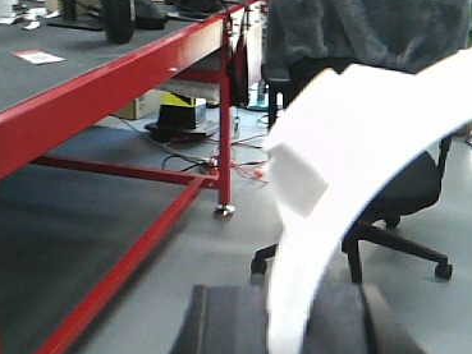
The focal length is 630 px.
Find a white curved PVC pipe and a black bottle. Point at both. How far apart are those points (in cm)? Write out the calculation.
White curved PVC pipe: pixel (411, 109), depth ≈ 9.1 cm
Black bottle: pixel (118, 1), depth ≈ 160.1 cm
Difference across the image ≈ 58.2 cm
Depth difference = 160.1 - 9.1 = 151.0 cm
Straight-line distance = √(difference across the image² + depth difference²) = √(58.2² + 151.0²) = 161.8 cm
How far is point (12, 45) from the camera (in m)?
1.40
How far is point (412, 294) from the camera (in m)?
2.10
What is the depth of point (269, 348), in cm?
9.0
